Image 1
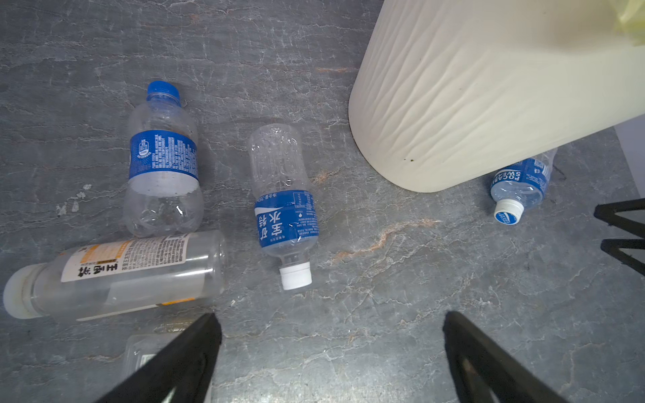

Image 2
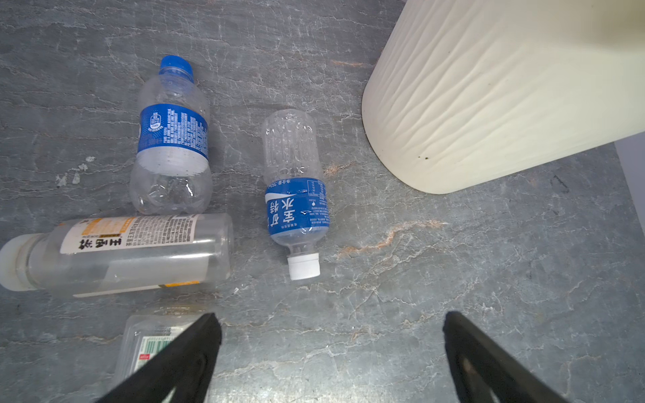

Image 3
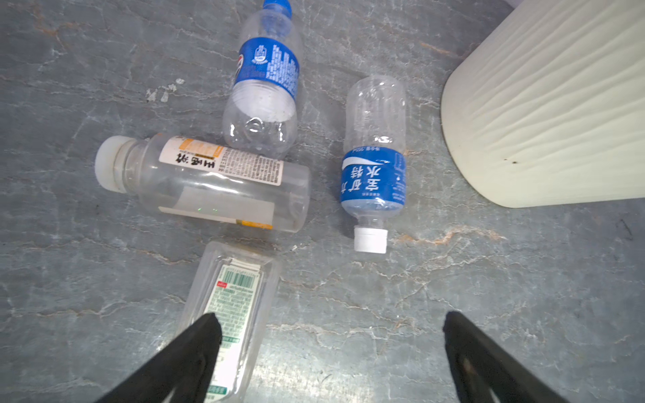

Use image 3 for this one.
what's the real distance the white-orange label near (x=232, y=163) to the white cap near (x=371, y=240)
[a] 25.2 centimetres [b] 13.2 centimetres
[b]
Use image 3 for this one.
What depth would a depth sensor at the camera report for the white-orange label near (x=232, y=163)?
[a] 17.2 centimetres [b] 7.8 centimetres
[a]
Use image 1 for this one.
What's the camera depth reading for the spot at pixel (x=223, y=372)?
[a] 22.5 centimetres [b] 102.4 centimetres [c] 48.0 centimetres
[a]
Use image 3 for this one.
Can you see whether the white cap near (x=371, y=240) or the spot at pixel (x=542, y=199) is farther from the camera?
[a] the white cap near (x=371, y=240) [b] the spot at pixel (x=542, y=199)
[b]
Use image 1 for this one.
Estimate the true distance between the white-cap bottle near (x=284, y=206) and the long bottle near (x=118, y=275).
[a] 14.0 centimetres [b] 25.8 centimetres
[a]
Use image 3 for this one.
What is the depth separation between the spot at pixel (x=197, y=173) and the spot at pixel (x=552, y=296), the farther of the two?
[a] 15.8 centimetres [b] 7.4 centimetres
[a]
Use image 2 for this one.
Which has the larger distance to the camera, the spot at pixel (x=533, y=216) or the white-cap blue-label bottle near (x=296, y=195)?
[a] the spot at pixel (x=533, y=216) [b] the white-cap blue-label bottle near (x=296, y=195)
[a]
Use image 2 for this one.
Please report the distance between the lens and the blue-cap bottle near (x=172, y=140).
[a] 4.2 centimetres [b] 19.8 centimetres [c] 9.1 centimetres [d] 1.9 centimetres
[b]
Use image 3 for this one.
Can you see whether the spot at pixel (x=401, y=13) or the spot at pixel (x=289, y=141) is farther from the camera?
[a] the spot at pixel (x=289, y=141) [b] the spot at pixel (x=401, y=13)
[b]
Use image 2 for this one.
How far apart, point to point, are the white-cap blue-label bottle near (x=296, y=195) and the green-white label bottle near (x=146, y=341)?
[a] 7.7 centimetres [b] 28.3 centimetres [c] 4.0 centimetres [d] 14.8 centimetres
[d]
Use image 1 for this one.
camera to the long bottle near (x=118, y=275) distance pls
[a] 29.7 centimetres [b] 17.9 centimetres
[b]
